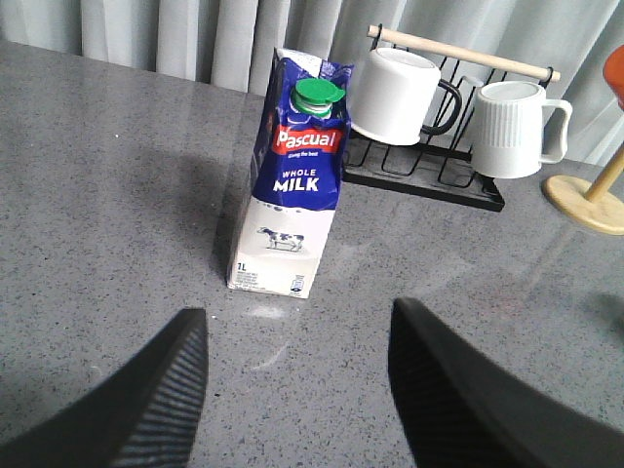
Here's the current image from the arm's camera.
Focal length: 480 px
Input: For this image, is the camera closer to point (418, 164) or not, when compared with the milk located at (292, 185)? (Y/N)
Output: N
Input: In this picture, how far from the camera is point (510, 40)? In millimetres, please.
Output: 749 mm
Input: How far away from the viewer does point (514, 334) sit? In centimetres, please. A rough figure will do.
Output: 48 cm
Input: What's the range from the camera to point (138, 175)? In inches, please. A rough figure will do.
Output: 20 in
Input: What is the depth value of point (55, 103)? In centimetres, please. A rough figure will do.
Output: 59 cm
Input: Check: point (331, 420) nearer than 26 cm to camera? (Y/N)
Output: N
